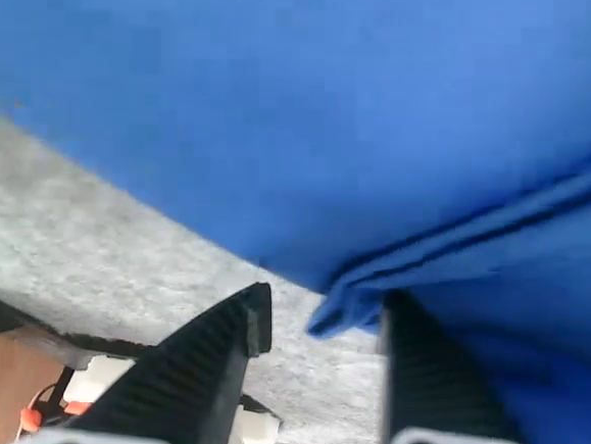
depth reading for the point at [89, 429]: 0.079 m
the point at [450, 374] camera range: 0.088 m
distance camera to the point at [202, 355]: 0.100 m
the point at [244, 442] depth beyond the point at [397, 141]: 0.149 m
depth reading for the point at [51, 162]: 0.112 m
